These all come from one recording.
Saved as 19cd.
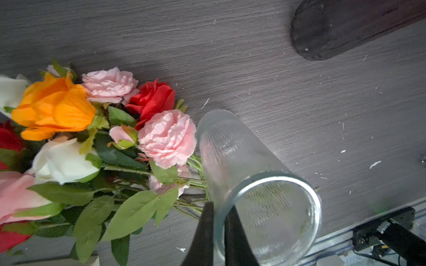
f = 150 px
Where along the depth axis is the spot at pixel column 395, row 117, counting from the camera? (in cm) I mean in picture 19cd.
35.6 cm

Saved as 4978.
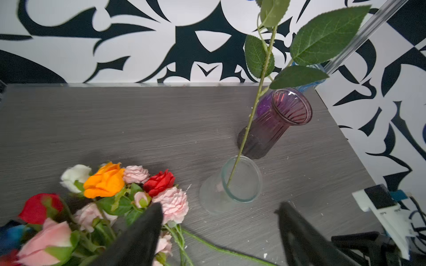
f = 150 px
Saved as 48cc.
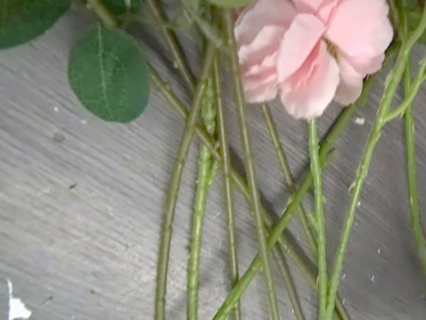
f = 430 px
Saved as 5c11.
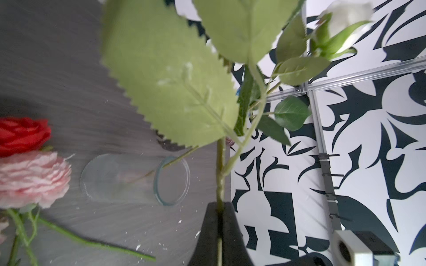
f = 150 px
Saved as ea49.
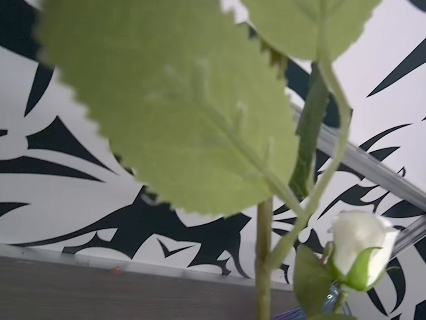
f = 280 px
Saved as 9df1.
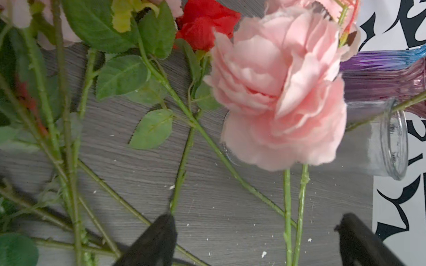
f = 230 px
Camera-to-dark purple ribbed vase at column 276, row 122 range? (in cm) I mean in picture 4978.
33.4 cm

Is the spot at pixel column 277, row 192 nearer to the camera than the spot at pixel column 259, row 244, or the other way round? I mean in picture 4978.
the spot at pixel column 259, row 244

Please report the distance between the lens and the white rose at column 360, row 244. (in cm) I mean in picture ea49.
18.8 cm

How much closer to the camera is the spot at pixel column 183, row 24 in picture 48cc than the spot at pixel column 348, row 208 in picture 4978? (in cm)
28.5 cm

